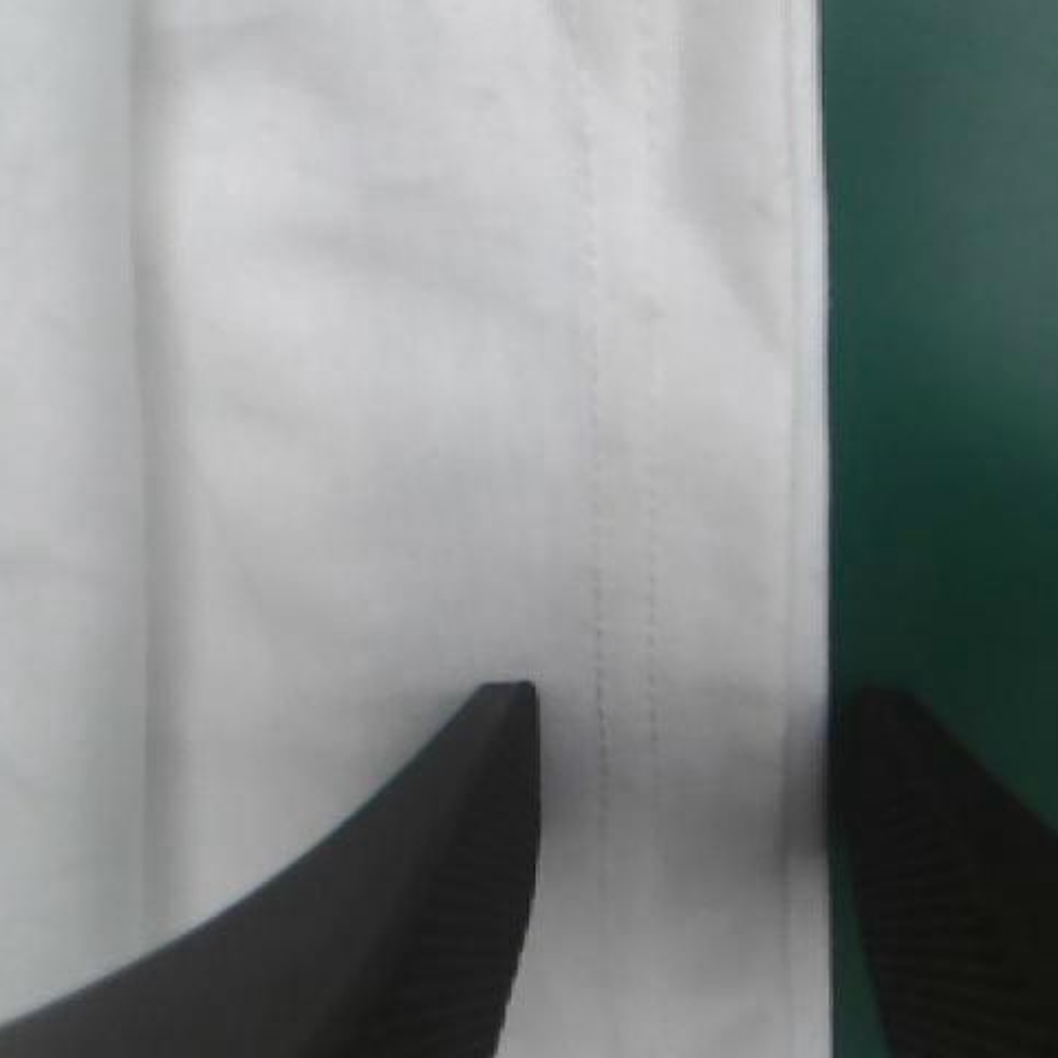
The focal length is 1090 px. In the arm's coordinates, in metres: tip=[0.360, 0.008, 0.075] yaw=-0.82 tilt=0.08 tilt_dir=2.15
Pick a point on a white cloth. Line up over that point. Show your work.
White cloth: at (404, 314)
Going straight down, the gripper lands at: (696, 753)
Offset right in the image ≈ -0.032 m
Offset up in the image ≈ 0.049 m
Image right, in the arm's axes = (cos(yaw), sin(yaw)) = (cos(-0.82), sin(-0.82)) = (0.682, -0.731)
Image up, in the arm's axes = (-sin(yaw), cos(yaw)) = (0.731, 0.682)
Move = offset right × image right + offset up × image up = -0.032 × (0.682, -0.731) + 0.049 × (0.731, 0.682) = (0.014, 0.057) m
Goal = tip + move = (0.360, 0.008) + (0.014, 0.057) = (0.374, 0.065) m
Distance to move = √(0.014² + 0.057²) = 0.059 m
Already lined up (within 0.02 m)? 0.059 ≥ 0.02, so no
